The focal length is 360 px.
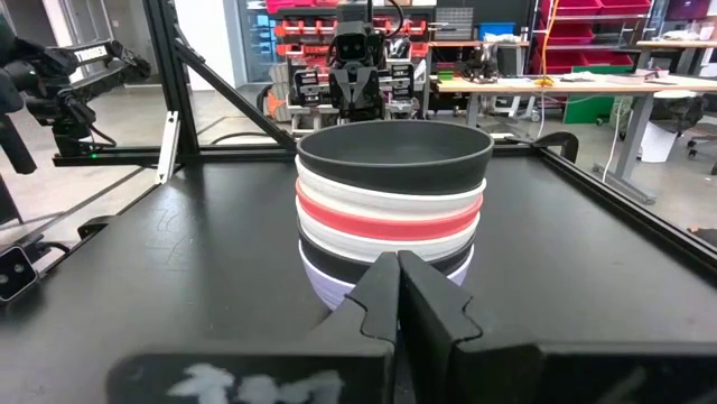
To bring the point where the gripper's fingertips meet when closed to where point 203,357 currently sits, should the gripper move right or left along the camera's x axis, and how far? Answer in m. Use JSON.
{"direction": "left", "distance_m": 0.026}

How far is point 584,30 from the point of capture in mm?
3575

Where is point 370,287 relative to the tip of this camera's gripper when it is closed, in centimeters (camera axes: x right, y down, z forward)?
(-0.8, -0.1, -3.1)

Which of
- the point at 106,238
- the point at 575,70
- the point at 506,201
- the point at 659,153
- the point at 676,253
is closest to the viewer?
the point at 676,253

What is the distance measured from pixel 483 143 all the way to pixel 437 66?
2703 millimetres

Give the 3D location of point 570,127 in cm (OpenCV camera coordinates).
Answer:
(211.0, -77.0, 360.1)

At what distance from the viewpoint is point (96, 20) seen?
14.589ft

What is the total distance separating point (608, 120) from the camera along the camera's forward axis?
3653 mm

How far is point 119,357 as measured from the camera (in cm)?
28.2

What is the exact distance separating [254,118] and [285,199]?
9.37 inches

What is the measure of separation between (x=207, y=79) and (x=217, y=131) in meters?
2.810

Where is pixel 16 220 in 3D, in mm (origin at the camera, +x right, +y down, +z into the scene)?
(-2110, 98, 2205)

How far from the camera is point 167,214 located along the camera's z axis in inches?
19.49

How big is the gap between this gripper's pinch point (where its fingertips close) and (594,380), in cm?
7.6

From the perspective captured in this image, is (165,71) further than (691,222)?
No

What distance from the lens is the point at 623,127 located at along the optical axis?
2.654 meters

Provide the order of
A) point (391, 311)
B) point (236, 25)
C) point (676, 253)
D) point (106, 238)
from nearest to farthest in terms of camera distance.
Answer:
point (391, 311) < point (676, 253) < point (106, 238) < point (236, 25)

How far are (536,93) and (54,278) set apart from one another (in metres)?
2.257

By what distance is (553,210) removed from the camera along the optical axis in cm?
47.5

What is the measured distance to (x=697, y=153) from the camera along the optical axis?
3000mm

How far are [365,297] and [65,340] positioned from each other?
34.8cm

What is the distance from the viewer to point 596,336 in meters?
0.287

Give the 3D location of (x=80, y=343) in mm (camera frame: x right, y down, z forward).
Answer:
(-230, 115, 295)

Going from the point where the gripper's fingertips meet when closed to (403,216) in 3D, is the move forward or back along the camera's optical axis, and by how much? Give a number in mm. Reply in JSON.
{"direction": "forward", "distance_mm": 107}

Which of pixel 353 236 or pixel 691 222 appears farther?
pixel 691 222

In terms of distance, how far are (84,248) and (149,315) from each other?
178 mm

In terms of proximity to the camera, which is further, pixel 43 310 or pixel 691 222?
pixel 691 222
